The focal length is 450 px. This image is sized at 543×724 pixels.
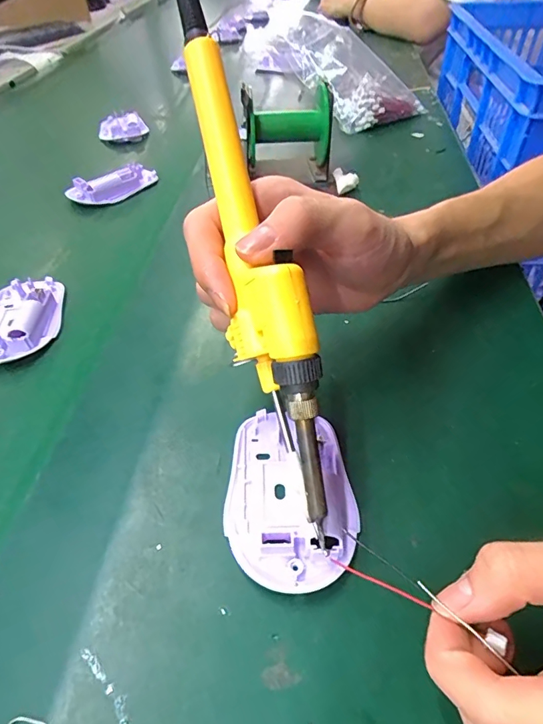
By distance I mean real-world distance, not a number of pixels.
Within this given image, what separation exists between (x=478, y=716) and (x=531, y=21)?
978 millimetres

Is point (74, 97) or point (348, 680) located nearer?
point (348, 680)

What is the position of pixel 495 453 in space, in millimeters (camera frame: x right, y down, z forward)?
(123, 50, 249)

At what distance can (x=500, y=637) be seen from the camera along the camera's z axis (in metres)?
0.162

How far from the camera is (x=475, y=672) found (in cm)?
14.2

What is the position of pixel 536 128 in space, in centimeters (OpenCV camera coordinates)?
(28.2, -24.9, 48.7)

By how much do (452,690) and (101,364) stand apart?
0.247 metres

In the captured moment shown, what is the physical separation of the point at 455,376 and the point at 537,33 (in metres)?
0.788

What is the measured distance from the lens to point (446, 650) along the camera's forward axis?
0.154 meters

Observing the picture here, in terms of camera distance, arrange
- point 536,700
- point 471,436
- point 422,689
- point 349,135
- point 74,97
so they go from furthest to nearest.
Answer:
point 74,97 > point 349,135 > point 471,436 > point 422,689 > point 536,700

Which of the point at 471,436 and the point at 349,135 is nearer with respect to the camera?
the point at 471,436

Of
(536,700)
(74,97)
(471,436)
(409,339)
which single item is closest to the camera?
(536,700)

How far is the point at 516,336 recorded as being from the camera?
1.019ft

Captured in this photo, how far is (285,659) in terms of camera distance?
181 mm

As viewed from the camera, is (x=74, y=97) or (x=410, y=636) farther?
(x=74, y=97)

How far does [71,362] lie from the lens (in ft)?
0.983

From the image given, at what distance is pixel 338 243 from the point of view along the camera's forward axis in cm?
19.8

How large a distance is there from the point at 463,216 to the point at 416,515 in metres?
0.180

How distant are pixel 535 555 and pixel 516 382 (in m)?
0.153

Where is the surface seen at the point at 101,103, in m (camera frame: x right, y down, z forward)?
(-0.377, -0.574, 1.005)

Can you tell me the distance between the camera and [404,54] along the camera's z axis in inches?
31.25

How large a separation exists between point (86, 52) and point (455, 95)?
734 millimetres

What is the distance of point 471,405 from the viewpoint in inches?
10.96
